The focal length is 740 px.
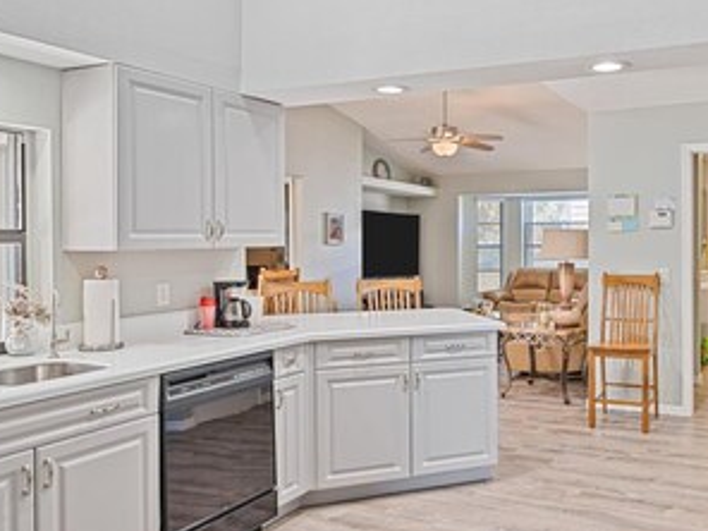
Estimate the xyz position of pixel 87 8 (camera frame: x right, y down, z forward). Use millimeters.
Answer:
(-1070, -1073, 3305)

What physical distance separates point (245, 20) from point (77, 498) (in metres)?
2.40

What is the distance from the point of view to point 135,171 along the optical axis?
11.4 ft

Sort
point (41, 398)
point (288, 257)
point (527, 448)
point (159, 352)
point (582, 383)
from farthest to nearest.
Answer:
1. point (288, 257)
2. point (582, 383)
3. point (527, 448)
4. point (159, 352)
5. point (41, 398)

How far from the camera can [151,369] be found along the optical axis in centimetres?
300

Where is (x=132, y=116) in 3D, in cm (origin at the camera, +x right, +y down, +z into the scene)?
(-93, -66, 347)

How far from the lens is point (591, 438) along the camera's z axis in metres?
4.88

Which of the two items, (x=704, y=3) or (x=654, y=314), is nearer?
(x=704, y=3)

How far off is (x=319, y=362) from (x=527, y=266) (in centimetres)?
777

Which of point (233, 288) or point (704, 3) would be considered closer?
point (704, 3)

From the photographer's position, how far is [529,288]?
9.32m

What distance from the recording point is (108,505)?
114 inches

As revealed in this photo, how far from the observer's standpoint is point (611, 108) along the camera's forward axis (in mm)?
5567

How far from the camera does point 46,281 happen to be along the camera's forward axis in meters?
3.49

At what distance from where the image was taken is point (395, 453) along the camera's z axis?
388 cm

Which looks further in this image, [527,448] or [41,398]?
[527,448]

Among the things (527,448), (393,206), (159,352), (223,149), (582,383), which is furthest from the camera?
(393,206)

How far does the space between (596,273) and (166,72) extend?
360cm

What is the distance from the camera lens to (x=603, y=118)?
5.64 metres

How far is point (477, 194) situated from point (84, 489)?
8.61 m

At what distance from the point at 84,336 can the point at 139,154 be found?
820mm

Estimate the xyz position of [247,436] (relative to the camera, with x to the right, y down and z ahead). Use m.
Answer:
(-0.43, 0.74, 3.43)

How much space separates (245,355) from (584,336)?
405 centimetres
